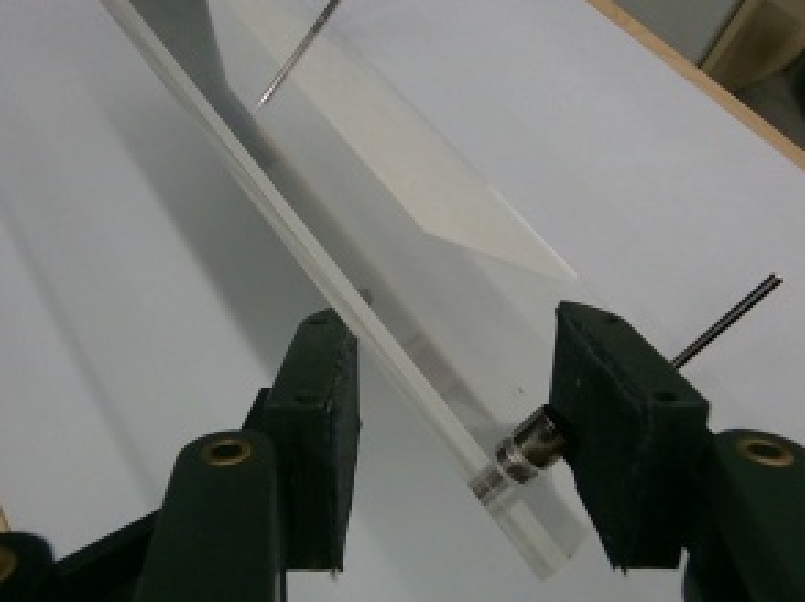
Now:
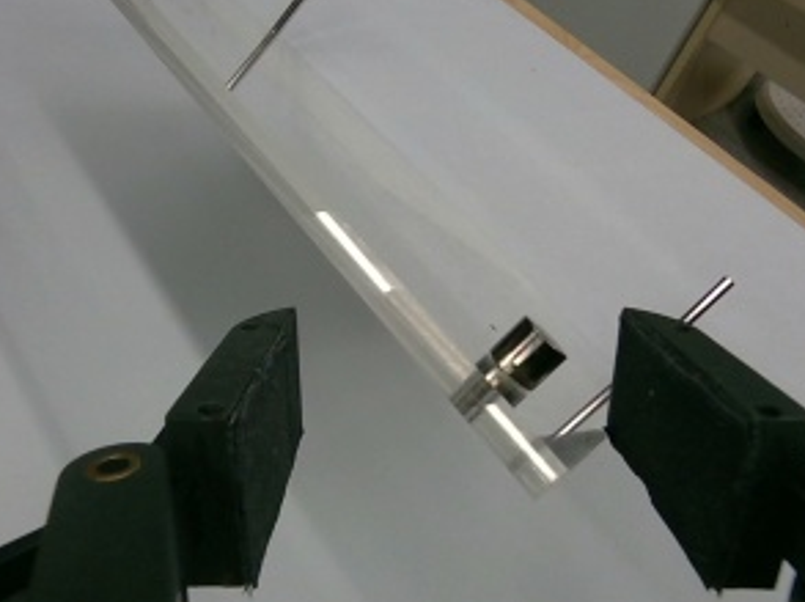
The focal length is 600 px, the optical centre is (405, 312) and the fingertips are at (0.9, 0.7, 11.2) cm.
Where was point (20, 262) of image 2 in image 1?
[81, 257]
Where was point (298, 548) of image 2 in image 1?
[361, 541]
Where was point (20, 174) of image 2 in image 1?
[77, 169]
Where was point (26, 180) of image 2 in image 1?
[83, 174]
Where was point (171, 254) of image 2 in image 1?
[222, 249]
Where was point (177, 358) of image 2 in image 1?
[232, 355]
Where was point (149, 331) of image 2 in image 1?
[204, 326]
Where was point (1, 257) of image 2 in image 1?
[63, 252]
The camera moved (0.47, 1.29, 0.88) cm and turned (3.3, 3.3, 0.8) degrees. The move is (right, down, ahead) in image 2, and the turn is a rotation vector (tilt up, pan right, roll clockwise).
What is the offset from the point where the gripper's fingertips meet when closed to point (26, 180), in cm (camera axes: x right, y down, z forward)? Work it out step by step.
In image 1: (83, 174)
Lens distortion: small
Without the rotation = (83, 174) rotated by (-3.3, -3.3, -0.8) degrees = (39, 211)
Parallax in y = 211 - 180 = 31 px
Pixels from centre = 211 - 312 = -101 px
Depth = (focal length · move down - pixels from centre · move ahead) / parallax = (600 · 1.29 - (-101) · 0.88) / 31 = (774 - (-88.88)) / 31 = 862.88 / 31 = 27.8 cm
Right of the camera ≈ -17.8 cm
Down from the camera ≈ -6.2 cm
Offset = (right, down, depth) - fingertips = (-17.8, -6.2, 27.8) - (0.9, 0.7, 11.2) = (-18.7, -6.9, 16.6) cm
If I closed now, would that point be between the fingertips? no
